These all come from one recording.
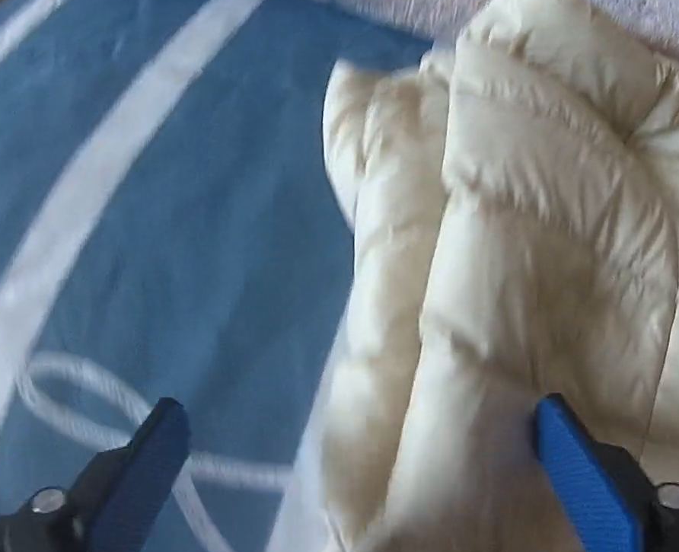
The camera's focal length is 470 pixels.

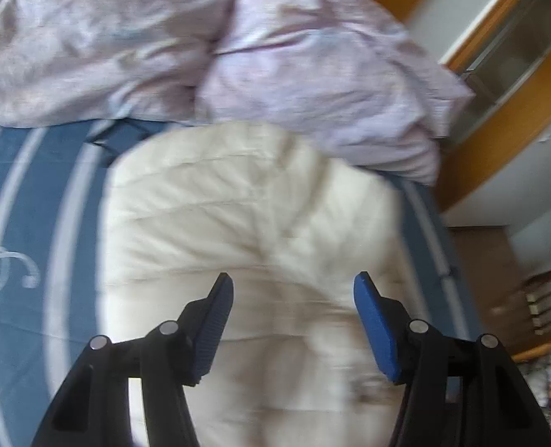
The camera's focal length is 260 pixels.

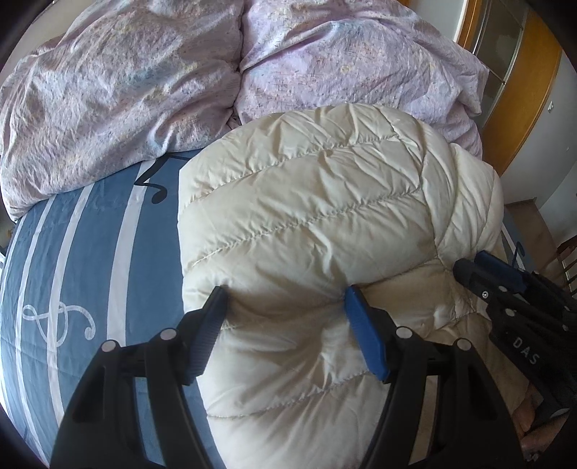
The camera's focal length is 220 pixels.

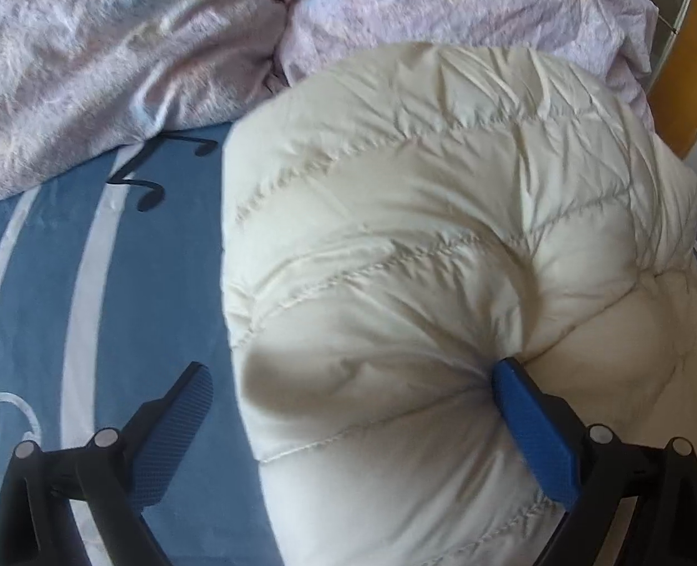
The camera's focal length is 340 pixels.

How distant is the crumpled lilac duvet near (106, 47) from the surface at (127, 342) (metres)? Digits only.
0.262
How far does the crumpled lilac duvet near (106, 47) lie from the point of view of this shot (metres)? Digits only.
0.195
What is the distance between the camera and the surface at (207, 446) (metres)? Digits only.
0.145
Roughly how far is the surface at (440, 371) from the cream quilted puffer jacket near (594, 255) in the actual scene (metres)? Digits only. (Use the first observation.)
0.070
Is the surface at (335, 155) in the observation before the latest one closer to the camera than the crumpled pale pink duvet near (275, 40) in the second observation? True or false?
true
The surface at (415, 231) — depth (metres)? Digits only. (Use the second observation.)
0.442
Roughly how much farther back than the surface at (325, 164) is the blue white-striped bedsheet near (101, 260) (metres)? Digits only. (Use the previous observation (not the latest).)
0.082
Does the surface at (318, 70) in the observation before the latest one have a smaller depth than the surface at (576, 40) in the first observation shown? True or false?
false
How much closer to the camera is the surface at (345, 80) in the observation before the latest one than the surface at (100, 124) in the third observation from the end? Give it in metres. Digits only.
0.055
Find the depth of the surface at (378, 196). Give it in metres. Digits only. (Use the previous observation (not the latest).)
0.117
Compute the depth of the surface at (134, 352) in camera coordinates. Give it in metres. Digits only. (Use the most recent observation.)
0.167
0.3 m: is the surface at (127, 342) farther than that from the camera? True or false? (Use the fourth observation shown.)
false
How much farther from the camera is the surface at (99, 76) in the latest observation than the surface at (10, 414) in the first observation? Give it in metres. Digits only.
0.069
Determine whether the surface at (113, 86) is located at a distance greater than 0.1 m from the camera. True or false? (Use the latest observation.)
true
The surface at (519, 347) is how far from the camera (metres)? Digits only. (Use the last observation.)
0.103
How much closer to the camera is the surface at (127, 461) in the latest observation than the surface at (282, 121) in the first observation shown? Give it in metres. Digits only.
0.138
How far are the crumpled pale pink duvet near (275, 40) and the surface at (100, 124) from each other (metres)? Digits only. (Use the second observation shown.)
0.296
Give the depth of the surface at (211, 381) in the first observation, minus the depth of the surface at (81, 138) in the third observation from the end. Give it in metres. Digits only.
-0.140
